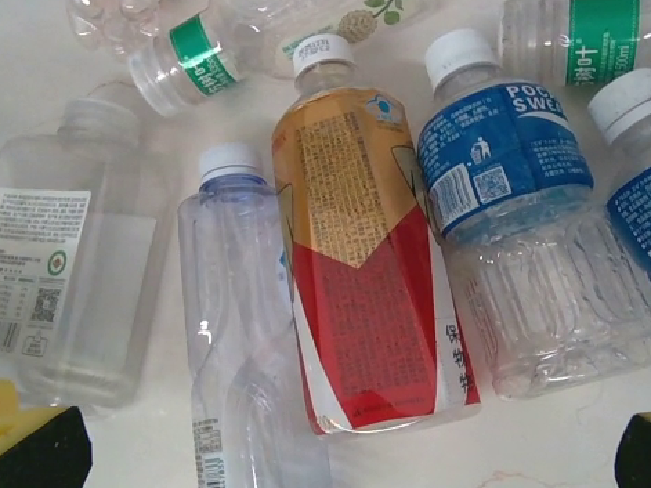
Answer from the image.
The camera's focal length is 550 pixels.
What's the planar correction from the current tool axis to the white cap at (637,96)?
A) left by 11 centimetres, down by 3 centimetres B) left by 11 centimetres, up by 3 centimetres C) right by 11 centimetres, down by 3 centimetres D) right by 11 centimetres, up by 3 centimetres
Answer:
D) right by 11 centimetres, up by 3 centimetres
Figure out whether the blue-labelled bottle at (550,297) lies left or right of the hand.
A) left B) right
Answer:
B) right
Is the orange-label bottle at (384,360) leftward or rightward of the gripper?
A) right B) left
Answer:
A) right
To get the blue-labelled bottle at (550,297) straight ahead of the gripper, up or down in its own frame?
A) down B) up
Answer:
A) down
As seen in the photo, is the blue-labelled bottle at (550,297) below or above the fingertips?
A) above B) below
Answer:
A) above
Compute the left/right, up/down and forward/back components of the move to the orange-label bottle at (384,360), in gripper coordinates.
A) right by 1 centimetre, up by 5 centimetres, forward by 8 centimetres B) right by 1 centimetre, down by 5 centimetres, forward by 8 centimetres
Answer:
B) right by 1 centimetre, down by 5 centimetres, forward by 8 centimetres
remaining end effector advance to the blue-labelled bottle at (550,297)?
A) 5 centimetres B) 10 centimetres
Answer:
B) 10 centimetres
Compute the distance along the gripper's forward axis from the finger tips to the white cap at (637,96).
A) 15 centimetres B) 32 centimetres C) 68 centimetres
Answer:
A) 15 centimetres
